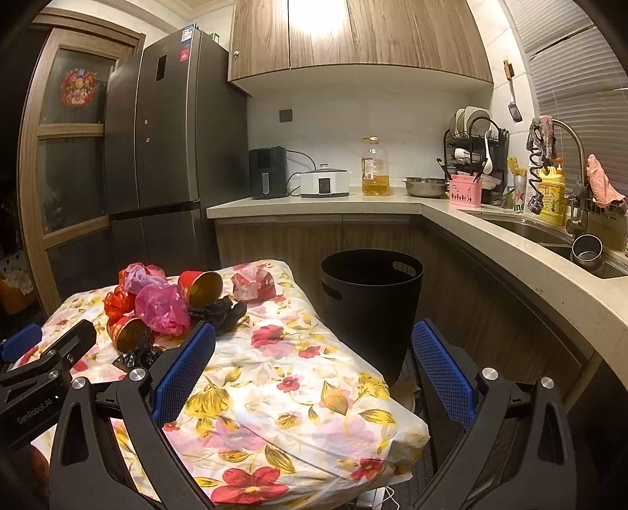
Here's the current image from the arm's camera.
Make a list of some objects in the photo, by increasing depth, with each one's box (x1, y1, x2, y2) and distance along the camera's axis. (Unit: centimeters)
- red paper cup: [106, 316, 149, 353], 29.9 cm
- red plastic bag: [104, 285, 135, 320], 33.1 cm
- pink plastic bag: [135, 282, 190, 336], 34.6 cm
- pink plastic bag: [123, 263, 167, 294], 34.8 cm
- red paper cup: [177, 271, 223, 308], 39.3 cm
- black trash can: [321, 249, 423, 385], 41.3 cm
- pink plastic bag: [232, 264, 276, 302], 51.1 cm
- gray refrigerator: [104, 26, 250, 275], 86.5 cm
- black dish rack: [443, 117, 509, 192], 95.0 cm
- white rice cooker: [300, 169, 349, 198], 120.0 cm
- stainless steel bowl: [403, 177, 446, 198], 122.1 cm
- cooking oil bottle: [361, 136, 390, 196], 123.4 cm
- black air fryer: [249, 146, 288, 199], 128.4 cm

